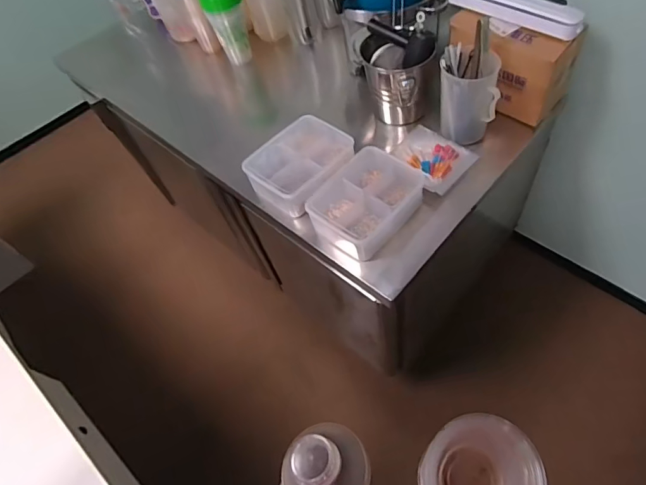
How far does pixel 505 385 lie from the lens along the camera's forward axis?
131.1 centimetres

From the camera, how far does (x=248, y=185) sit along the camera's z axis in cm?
105.8

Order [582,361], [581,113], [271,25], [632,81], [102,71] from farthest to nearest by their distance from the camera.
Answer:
[102,71] > [271,25] > [582,361] > [581,113] > [632,81]

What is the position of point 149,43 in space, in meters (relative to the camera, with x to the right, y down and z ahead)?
(-0.609, -0.711, 1.591)

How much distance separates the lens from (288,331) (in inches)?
57.96

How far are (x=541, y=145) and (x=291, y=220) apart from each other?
809 millimetres

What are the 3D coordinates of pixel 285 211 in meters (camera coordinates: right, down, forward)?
(-0.083, -0.072, 1.004)

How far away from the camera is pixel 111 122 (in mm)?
1580

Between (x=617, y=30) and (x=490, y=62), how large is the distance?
29.8 cm

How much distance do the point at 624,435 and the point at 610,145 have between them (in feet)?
2.77

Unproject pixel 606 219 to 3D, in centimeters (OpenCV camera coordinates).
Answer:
(81.4, -6.6, 112.8)

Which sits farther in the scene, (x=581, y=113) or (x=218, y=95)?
(x=218, y=95)

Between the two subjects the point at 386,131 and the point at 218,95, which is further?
the point at 218,95

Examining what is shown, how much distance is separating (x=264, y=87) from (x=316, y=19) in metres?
0.29

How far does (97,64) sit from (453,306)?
4.753ft

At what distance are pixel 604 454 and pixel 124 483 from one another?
4.097 feet

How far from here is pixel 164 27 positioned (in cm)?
149.0

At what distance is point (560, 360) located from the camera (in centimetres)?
127.4

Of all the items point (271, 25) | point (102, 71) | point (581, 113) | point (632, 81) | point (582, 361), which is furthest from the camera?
point (102, 71)

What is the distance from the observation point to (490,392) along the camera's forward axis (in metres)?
1.32

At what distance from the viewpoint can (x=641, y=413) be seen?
114.6 cm

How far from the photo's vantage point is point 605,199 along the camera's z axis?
1101 mm

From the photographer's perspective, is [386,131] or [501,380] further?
[501,380]
